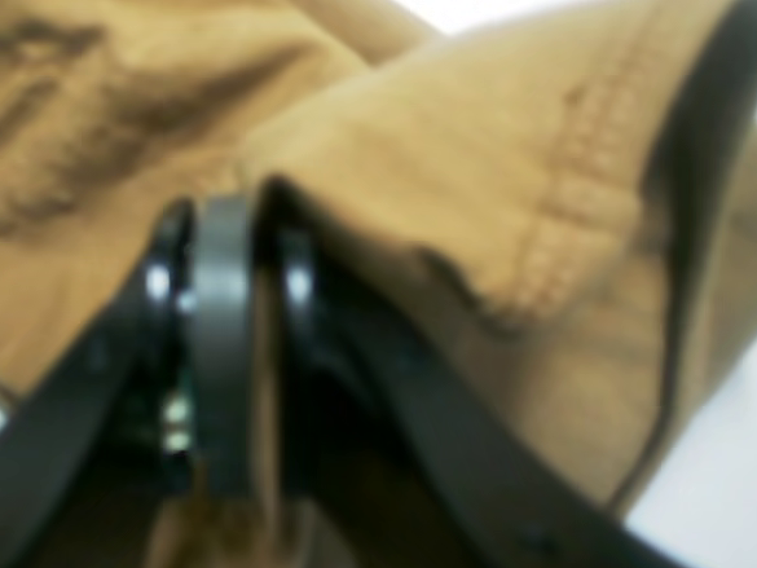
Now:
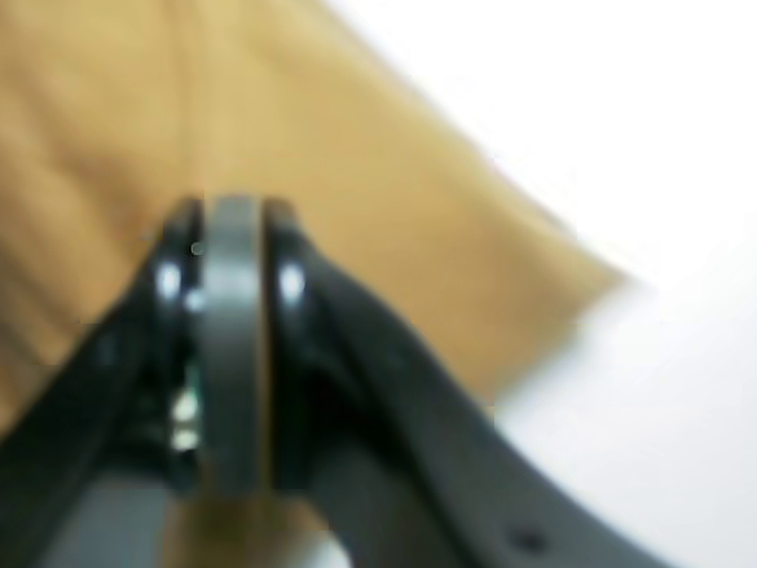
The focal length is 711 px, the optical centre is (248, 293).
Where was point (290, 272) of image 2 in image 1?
on the gripper
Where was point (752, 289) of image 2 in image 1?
out of view
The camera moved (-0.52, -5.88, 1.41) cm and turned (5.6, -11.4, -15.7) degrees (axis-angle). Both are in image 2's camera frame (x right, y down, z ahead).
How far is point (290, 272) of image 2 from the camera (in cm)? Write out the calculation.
Match in image 1: it moves with the camera, so can't triangulate
Depth by eye ~ 9.6 cm
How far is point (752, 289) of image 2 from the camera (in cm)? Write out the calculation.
Match in image 1: out of view, so can't triangulate
Depth by eye ~ 16.0 cm
